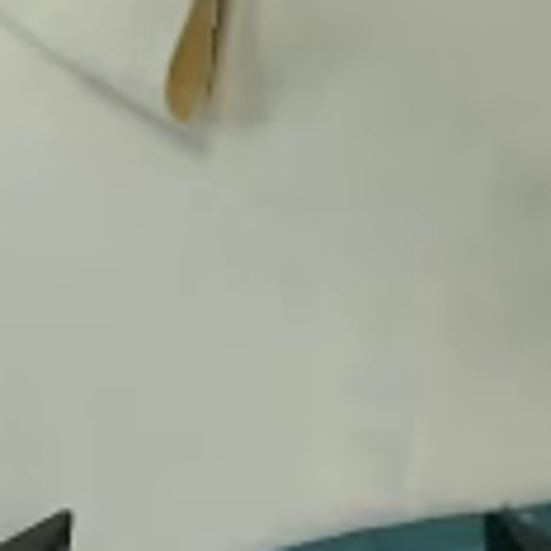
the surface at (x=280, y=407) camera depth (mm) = 289
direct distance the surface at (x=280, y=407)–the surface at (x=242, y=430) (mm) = 18
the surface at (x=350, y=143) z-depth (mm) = 249
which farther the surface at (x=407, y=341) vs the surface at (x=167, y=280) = surface at (x=167, y=280)
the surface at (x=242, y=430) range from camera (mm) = 301
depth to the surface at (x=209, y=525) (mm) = 319
